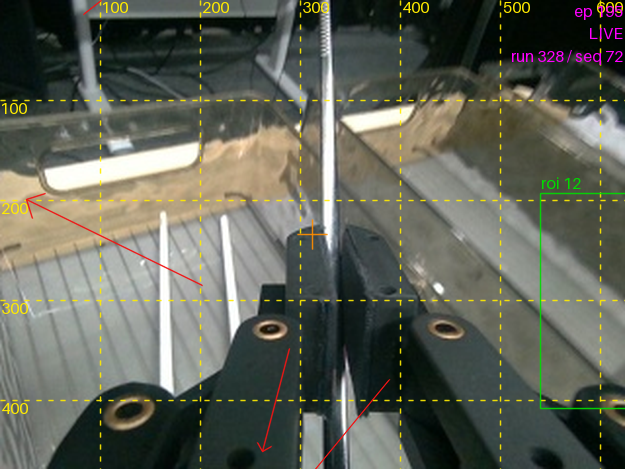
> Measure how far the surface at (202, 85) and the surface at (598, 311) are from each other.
~1.593 m.
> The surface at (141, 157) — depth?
~0.238 m.
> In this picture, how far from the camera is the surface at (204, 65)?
~1.723 m.
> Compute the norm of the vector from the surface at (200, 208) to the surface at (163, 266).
~0.051 m.
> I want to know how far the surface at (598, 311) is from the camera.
~0.297 m.
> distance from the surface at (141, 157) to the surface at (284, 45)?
~1.631 m.
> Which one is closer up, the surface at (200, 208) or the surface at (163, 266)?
The surface at (163, 266).
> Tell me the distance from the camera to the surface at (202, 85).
~1.620 m.
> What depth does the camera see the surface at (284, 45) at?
~1.704 m.
